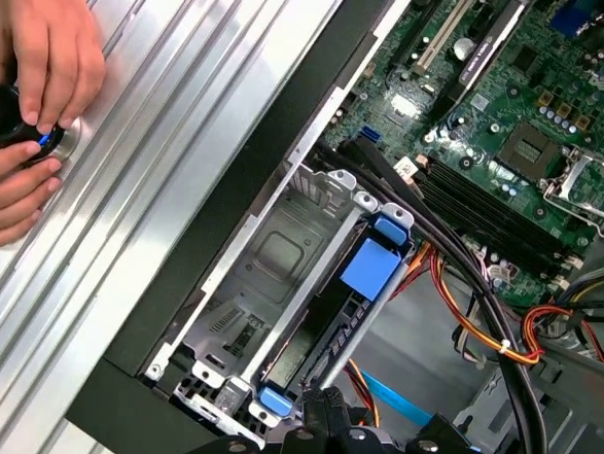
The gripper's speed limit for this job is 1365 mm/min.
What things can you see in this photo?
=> An open computer case with a green circuit board, cables and a metal drive bay, plus a person's hands holding a dark object over a ridged metal surface.
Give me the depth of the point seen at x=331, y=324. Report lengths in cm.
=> ~21.1cm.
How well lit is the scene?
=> Brightly lit, with some glare
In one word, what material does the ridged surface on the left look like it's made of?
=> Metal
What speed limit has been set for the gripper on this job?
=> 1365 mm/min
